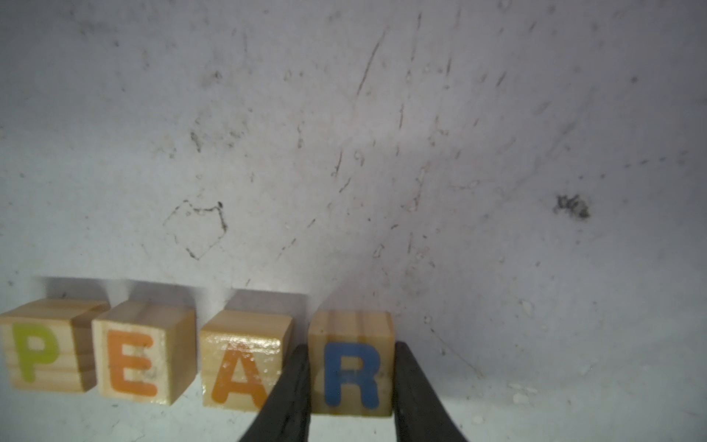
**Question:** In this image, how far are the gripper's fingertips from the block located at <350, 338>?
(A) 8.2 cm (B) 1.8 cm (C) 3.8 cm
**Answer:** (B)

